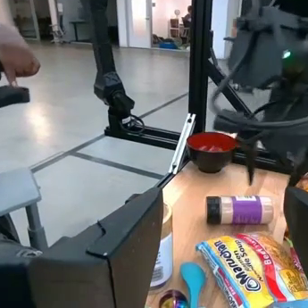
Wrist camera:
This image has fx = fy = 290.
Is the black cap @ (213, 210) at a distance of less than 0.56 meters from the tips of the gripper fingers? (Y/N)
Y
